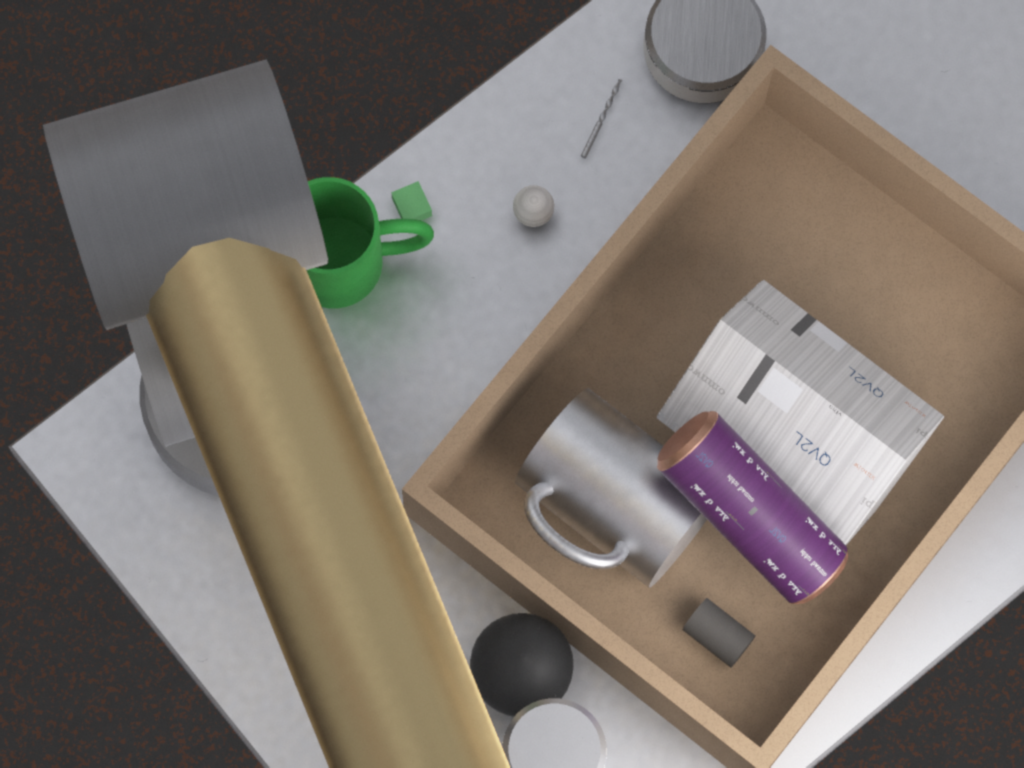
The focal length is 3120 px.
> Depth reading at the box seen at (806, 407)?
Options: 407 cm | 203 cm
203 cm
> Compute the norm of the vector from the box seen at (806, 407) to the cylinder seen at (718, 632).
Options: 16 cm | 32 cm
16 cm
> Judging from the image, how far is the spot at pixel (574, 431) from the can seen at (703, 46)?
Options: 8 cm | 62 cm | 31 cm | 15 cm
31 cm
> Next, the distance between the spot at pixel (671, 330) and the spot at pixel (1012, 342).
Options: 15 cm | 24 cm | 36 cm | 10 cm
24 cm
> If I'm looking through this camera, how far away is the spot at pixel (732, 394)?
Options: 328 cm | 523 cm | 835 cm | 205 cm
205 cm
> Can you tell me whether the spot at pixel (262, 172) or the spot at pixel (574, 431) is closer to the camera?
Options: the spot at pixel (262, 172) | the spot at pixel (574, 431)
the spot at pixel (262, 172)
> What's the range from the camera to the cylinder seen at (718, 632)?
Options: 742 cm | 392 cm | 207 cm
207 cm
> I'd like the distance from the camera to the spot at pixel (671, 330).
Options: 140 cm | 215 cm
215 cm
